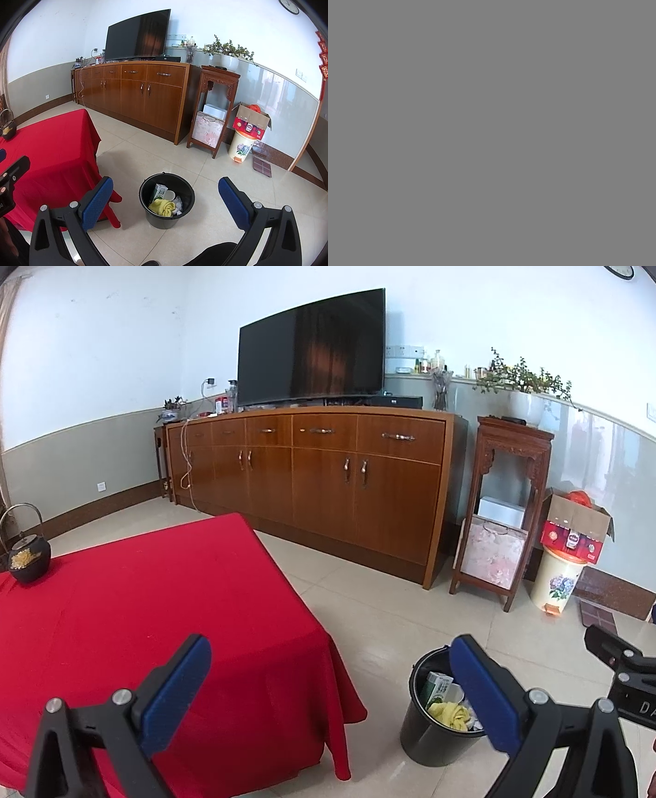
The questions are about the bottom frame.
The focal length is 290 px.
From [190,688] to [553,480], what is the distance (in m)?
1.569

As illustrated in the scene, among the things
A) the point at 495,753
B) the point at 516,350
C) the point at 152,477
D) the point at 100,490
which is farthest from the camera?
the point at 152,477

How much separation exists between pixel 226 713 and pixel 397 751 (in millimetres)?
492

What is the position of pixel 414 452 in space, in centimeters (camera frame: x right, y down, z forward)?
(34.4, -32.2, 107.5)

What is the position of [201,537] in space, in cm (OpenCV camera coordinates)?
(-29.5, 0.8, 61.7)

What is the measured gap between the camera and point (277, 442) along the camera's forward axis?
1.462 metres

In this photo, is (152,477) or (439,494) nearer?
(439,494)

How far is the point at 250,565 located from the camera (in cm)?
49.6

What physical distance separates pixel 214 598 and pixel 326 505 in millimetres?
1050

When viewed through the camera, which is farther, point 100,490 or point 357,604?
point 100,490

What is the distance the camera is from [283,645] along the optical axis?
0.319 metres

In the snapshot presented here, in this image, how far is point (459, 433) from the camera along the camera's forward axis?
107.0 cm

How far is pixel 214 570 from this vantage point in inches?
18.75

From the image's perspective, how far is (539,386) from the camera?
2.604 feet

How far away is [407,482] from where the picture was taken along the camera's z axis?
3.713 ft

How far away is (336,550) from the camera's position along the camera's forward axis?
4.834ft

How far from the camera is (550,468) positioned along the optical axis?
1059 millimetres

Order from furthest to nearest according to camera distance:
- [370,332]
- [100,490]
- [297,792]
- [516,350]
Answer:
[100,490] → [370,332] → [516,350] → [297,792]

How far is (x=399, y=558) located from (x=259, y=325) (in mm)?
1856

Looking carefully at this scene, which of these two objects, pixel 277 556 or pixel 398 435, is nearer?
pixel 398 435

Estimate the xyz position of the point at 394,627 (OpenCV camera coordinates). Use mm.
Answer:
(249, 353, 985)

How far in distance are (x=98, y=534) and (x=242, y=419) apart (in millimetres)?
1568

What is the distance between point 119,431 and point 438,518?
2855 mm
